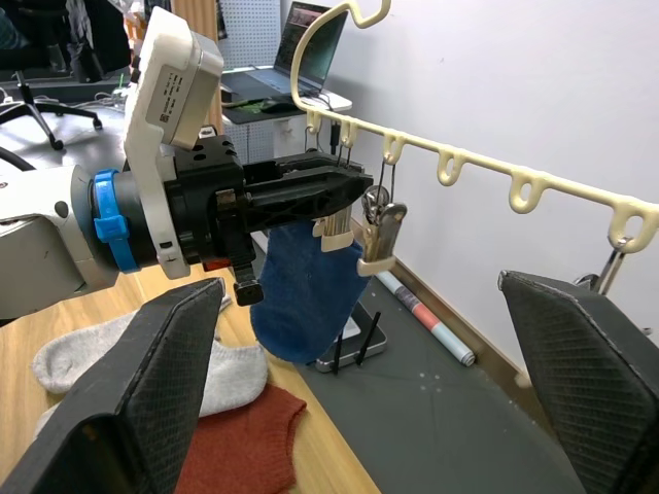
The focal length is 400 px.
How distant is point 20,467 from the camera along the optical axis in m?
0.053

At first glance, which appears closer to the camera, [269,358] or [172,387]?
[172,387]

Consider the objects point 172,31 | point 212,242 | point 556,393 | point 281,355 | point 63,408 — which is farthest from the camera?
point 281,355

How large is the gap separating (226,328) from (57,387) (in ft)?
0.505

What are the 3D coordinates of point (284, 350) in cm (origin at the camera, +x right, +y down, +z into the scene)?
(-4.1, 9.7, 36.6)

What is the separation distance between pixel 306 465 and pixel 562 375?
28.7 centimetres

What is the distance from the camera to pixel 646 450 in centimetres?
6.0

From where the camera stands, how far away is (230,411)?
13.92 inches

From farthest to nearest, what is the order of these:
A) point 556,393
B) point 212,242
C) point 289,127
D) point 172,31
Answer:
1. point 289,127
2. point 212,242
3. point 172,31
4. point 556,393

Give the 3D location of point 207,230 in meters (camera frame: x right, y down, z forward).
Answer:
(-0.060, -0.007, 0.196)

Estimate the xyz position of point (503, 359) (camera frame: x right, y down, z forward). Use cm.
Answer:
(47.3, 31.5, 108.3)

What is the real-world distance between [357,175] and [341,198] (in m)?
0.015

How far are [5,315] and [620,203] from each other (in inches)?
9.71

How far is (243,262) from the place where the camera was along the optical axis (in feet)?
0.669

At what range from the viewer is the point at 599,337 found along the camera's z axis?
69mm

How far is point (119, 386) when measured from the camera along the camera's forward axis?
2.40 inches

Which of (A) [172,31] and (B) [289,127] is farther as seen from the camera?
(B) [289,127]

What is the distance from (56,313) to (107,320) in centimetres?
5.7

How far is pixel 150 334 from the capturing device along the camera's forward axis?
0.233ft

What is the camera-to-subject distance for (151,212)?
183 millimetres

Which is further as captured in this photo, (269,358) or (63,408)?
(269,358)

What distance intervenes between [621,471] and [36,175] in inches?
9.14

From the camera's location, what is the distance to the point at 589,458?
0.071 m
